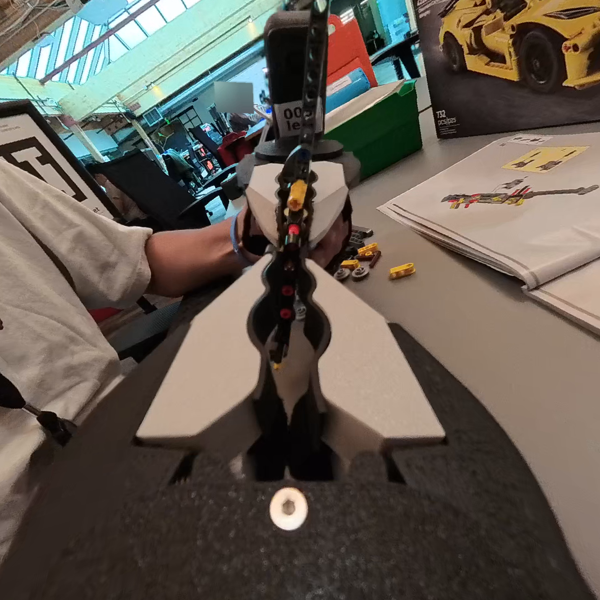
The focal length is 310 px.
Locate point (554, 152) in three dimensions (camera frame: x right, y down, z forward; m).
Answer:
(0.271, -0.159, 0.333)

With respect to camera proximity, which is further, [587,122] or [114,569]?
[587,122]

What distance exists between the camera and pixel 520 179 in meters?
0.323

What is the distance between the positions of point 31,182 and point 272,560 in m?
0.487

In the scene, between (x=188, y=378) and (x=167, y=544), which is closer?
(x=167, y=544)

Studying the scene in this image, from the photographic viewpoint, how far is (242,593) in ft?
0.136

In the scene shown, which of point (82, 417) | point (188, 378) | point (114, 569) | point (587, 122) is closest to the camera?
point (114, 569)

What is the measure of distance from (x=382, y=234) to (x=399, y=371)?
0.319 meters

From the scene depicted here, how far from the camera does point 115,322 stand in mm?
1744

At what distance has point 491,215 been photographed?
292 millimetres

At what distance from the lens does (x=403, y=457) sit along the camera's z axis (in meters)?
0.061

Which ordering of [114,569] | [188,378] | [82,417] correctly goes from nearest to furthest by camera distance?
[114,569] < [188,378] < [82,417]

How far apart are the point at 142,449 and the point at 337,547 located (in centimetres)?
4.1

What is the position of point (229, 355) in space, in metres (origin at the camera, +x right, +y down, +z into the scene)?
(-0.019, 0.015, 0.084)

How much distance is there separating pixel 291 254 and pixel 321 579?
113mm

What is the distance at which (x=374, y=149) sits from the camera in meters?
0.522

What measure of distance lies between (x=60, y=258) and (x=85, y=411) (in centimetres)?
18.4

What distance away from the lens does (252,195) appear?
19.3 centimetres

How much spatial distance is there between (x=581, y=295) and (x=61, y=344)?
0.450 m

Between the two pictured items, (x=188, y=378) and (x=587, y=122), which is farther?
(x=587, y=122)

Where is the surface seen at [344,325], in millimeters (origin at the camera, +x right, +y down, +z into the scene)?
(14, 8, 95)

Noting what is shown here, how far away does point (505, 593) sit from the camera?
42mm

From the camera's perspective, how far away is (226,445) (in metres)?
0.067
